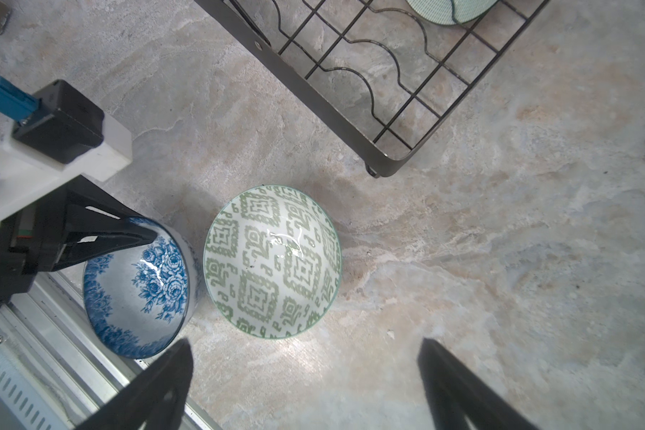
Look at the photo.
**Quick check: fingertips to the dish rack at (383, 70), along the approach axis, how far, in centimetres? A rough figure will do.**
22 centimetres.

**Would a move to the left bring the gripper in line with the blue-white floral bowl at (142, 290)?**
Yes.

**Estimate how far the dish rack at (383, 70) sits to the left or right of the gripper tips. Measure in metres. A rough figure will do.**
0.08 metres right.

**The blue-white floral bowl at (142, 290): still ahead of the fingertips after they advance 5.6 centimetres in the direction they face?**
Yes.

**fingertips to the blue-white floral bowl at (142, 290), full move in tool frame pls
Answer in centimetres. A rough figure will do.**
17 centimetres left, 9 centimetres down, 13 centimetres forward.

